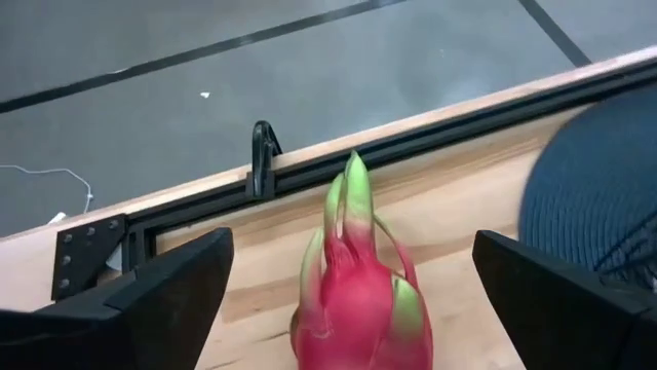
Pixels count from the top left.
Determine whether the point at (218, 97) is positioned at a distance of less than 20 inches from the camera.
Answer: no
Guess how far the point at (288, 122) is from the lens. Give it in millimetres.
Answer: Close to 1444 millimetres.
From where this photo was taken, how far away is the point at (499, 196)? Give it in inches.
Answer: Roughly 11.7 inches.
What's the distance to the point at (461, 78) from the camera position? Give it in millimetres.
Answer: Somewhere near 1466 millimetres.
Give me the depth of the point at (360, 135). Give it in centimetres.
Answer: The camera is 33.6 centimetres from the point at (360, 135).
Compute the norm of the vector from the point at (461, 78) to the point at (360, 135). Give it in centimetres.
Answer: Just about 132.8 centimetres.
